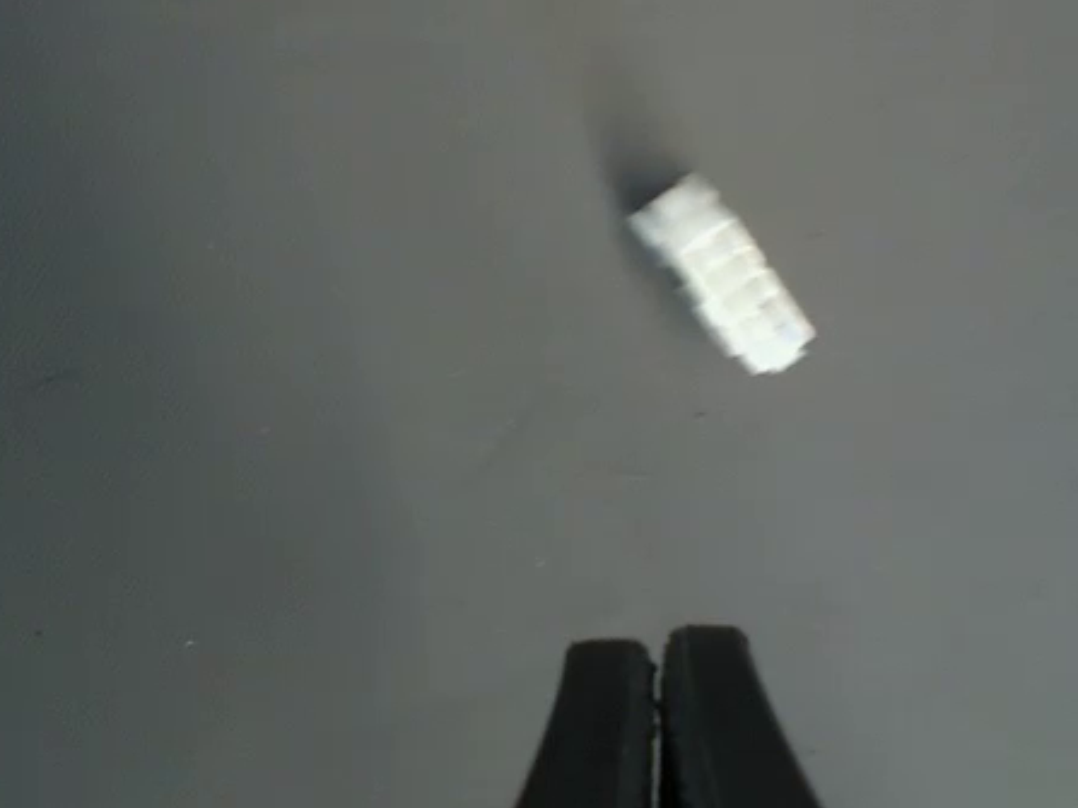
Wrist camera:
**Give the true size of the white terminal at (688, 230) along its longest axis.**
Maybe 1.2 in.

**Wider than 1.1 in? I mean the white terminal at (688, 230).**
nope

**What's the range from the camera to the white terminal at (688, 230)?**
Around 8.5 in.

